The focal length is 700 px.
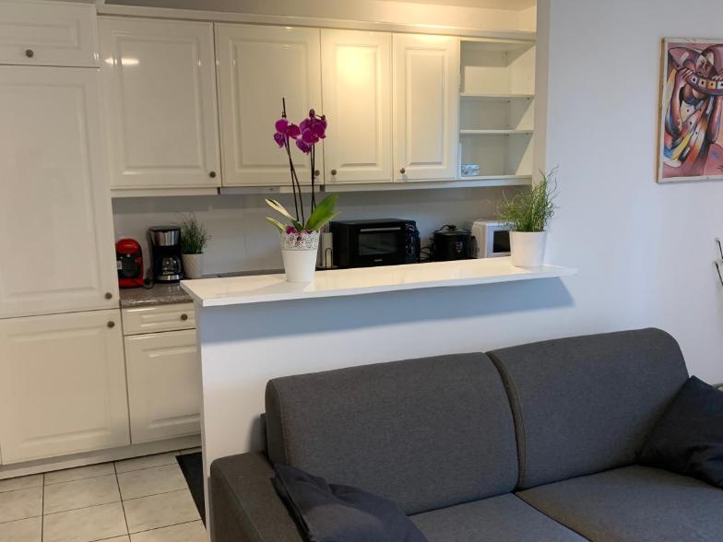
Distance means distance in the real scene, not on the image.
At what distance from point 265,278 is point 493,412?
36.7 inches

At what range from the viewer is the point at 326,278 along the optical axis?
253 centimetres

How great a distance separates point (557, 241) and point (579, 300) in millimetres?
281

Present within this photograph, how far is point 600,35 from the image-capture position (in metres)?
2.86

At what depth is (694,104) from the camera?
3050 mm

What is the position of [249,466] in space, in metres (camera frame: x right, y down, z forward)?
(-0.36, 0.62, 2.21)

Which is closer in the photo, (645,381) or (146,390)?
(645,381)

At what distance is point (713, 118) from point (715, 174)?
0.80 ft

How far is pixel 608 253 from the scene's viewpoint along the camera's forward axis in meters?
3.02

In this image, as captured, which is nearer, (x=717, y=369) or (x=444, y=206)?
(x=717, y=369)

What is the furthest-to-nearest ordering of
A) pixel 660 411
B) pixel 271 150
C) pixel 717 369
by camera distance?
pixel 271 150 → pixel 717 369 → pixel 660 411

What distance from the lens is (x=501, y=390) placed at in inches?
94.5

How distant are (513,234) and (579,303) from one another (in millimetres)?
481

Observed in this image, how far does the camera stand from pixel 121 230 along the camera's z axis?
3998mm

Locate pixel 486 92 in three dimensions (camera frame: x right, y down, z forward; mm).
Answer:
(811, -1156, 4629)

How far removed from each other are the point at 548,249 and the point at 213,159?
189 cm

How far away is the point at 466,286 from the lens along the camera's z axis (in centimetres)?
269

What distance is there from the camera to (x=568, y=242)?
9.59 feet

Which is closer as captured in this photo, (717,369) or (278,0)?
(717,369)

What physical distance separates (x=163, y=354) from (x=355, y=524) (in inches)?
86.9

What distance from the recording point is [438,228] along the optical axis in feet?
15.7

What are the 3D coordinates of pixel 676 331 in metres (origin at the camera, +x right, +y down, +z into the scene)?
(1.44, 0.28, 3.22)

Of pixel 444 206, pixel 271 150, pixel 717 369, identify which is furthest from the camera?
pixel 444 206
